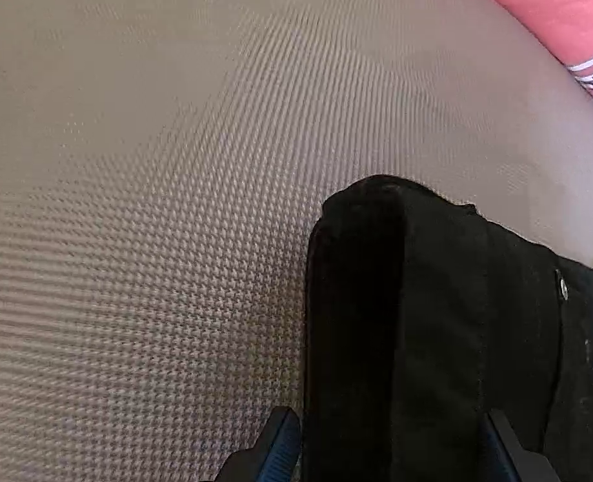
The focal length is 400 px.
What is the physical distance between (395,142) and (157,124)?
11.2cm

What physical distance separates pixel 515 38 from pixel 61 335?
45.2cm

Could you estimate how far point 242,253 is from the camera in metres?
0.136

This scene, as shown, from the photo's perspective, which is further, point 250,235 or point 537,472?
point 250,235

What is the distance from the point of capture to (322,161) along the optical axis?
0.541ft

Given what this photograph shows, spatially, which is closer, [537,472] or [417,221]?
[537,472]

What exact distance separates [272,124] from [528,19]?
0.421 metres

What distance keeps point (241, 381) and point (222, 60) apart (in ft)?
0.435

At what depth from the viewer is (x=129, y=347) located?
10.9 cm

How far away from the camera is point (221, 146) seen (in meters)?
0.147

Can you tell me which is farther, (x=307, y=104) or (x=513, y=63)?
(x=513, y=63)

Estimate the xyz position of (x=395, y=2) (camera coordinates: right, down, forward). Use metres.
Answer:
(0.060, -0.177, 0.247)

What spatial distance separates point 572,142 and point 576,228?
118mm

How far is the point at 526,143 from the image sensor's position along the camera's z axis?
256 mm

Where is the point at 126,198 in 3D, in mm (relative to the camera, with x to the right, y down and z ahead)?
(-58, -16, 126)

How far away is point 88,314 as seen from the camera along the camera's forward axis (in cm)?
10.8

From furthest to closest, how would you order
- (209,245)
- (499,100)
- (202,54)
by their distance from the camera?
(499,100) > (202,54) > (209,245)

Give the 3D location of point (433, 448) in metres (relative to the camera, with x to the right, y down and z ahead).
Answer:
(0.036, 0.057, 0.093)

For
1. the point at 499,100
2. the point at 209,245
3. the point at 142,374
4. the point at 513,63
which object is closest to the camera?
the point at 142,374

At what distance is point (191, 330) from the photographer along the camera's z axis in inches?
4.70

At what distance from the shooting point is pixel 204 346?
11.9 centimetres

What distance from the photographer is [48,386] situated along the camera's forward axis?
9.4 centimetres

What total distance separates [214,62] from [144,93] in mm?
35
